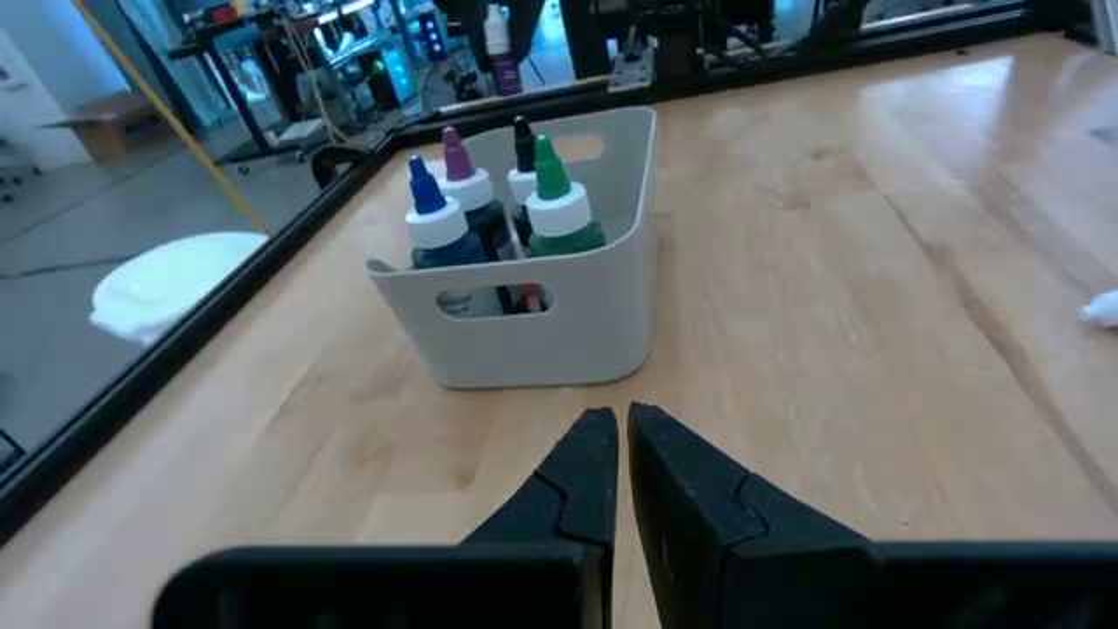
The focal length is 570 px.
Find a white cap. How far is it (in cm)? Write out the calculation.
Pixel: (561, 215)
Edges: (530, 217), (590, 204)
Size in the image = √((590 − 530)² + (217 − 204)²) = 61 px
Physical size ≈ 2.6 cm
Depth = focal length × physical size / size in the image = 570 × 2.6 / 61 = 24.3 cm
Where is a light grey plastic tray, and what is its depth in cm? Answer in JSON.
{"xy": [580, 343], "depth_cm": 27.2}
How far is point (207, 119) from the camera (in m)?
4.52
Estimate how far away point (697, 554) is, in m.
0.07
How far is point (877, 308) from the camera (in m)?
0.29
